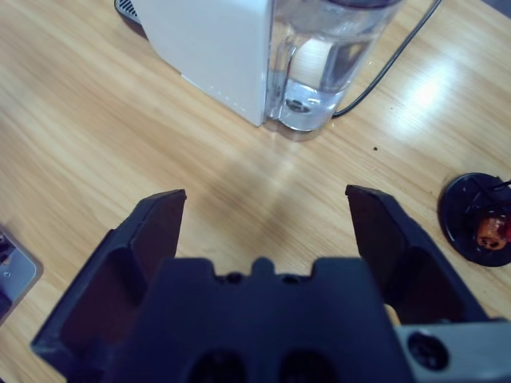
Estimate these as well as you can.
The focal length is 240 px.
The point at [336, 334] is 217 mm above the table.
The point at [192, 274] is 206 mm above the table.
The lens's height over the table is 264 mm.
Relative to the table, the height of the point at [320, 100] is 72 mm.
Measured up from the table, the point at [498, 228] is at 38 mm.
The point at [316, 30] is 143 mm above the table.
